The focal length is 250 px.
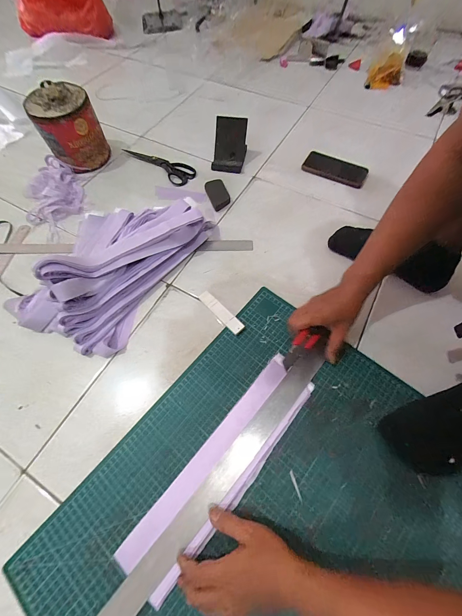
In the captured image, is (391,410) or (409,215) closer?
(409,215)

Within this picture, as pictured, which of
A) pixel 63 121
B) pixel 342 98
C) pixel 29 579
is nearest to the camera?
pixel 29 579

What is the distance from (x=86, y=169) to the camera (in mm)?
691

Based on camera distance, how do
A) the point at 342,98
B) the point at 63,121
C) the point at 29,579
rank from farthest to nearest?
the point at 342,98 > the point at 63,121 > the point at 29,579

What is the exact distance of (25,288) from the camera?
538 millimetres

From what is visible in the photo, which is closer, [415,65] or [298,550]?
[298,550]

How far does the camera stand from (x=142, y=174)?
68.8 centimetres

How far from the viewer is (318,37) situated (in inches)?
38.67

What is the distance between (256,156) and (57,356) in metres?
0.71

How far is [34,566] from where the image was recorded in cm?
34.7

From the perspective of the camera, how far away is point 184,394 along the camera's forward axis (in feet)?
1.46

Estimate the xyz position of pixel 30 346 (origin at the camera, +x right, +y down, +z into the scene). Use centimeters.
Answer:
(-38.9, 7.4, 48.7)

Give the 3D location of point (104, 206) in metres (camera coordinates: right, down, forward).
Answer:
(-0.331, -0.264, 0.654)

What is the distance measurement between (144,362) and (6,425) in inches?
9.64

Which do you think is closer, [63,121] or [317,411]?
[317,411]

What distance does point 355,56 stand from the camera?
37.86 inches

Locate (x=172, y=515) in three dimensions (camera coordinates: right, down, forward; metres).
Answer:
(-0.086, 0.303, 0.366)

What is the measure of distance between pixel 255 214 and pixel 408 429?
1.769 feet

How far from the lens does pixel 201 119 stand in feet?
2.86

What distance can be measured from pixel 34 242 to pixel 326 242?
27.23 inches

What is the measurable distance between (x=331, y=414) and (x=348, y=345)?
0.437 ft

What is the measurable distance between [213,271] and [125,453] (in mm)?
377

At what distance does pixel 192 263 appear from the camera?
0.56m
